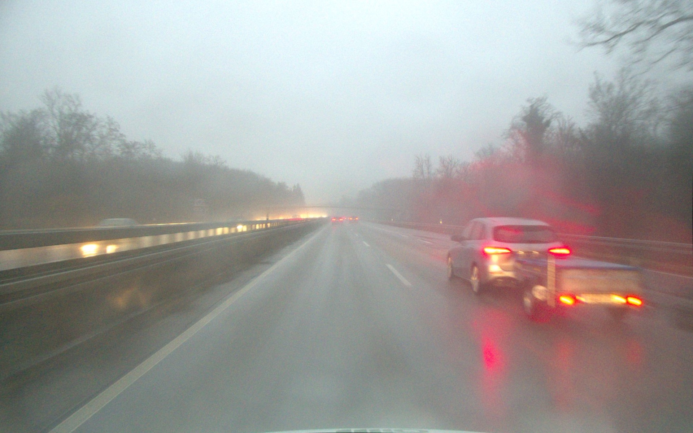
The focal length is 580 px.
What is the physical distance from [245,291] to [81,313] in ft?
14.9

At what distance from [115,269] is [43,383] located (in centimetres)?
427

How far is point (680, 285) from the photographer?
706cm

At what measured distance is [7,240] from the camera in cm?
667

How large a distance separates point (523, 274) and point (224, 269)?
801cm

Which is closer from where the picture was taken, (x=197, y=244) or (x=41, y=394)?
(x=41, y=394)

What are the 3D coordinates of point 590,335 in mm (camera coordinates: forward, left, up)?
(7089, -2901, -1423)

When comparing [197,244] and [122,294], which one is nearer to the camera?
[122,294]

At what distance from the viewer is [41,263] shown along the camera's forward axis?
25.5ft

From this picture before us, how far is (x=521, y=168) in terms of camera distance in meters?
10.2

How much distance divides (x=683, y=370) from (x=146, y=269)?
28.7ft

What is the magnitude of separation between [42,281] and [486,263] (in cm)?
692

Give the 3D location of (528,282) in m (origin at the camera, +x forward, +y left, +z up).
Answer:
(10.07, -3.04, -1.14)

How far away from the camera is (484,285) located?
33.6 feet

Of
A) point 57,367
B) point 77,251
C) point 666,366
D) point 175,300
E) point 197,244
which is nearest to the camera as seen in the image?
point 57,367

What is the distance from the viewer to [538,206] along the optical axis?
33.5 feet

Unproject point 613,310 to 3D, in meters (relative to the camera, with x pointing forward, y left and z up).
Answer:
(7.02, -3.14, -1.11)

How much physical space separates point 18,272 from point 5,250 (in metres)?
1.57

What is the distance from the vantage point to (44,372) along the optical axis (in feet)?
18.3

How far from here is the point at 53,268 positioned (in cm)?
887

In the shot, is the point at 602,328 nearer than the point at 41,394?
No

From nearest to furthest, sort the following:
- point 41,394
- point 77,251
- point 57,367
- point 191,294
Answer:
1. point 41,394
2. point 57,367
3. point 77,251
4. point 191,294

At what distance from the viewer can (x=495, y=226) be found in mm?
10371
